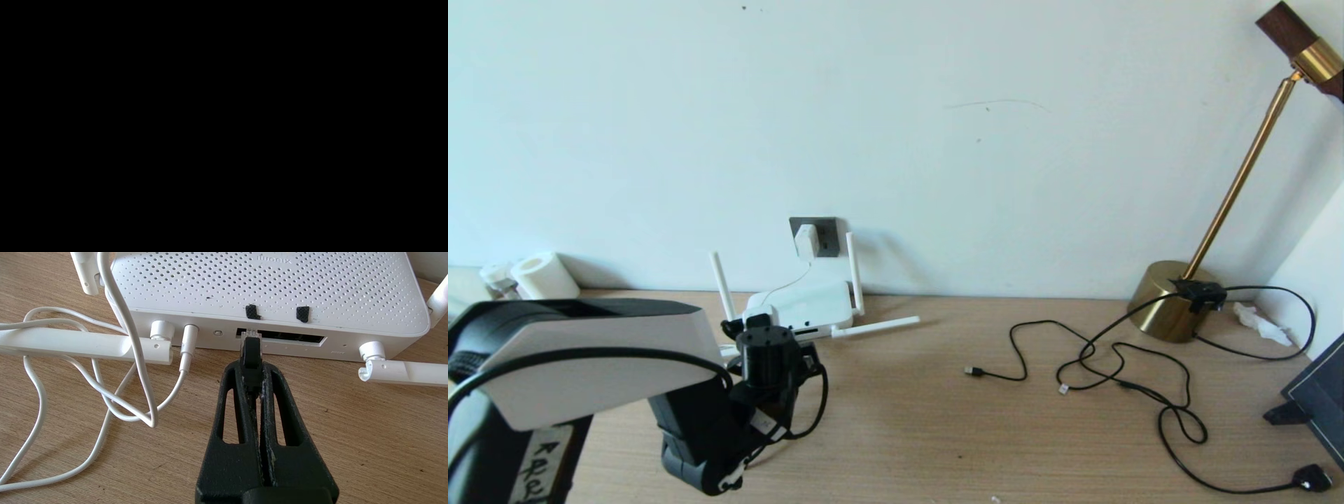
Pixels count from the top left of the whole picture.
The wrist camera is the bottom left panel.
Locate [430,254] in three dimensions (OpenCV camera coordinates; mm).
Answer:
(160, -95, 189)

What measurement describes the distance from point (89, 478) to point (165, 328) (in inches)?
3.45

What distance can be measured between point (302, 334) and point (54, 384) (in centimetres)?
14.9

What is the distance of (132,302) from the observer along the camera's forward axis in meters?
0.135

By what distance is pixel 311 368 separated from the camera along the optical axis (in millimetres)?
163

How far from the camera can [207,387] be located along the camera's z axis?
15.4cm

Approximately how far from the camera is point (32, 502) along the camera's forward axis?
0.408ft

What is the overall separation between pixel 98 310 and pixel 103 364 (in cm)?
4.2

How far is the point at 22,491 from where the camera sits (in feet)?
0.409

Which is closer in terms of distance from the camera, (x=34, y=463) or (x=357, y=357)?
(x=34, y=463)

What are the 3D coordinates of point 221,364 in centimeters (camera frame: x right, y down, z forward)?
(-0.2, -0.9, 16.1)

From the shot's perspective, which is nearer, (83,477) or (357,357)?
(83,477)

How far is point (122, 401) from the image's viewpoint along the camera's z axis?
13.1 centimetres

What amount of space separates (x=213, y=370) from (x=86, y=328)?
0.080 metres

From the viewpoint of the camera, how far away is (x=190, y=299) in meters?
0.136

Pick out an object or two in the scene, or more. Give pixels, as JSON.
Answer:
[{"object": "ethernet cable", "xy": [250, 352]}]

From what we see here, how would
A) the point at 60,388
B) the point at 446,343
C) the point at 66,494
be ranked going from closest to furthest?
the point at 66,494 < the point at 60,388 < the point at 446,343

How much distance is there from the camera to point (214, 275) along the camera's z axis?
142mm
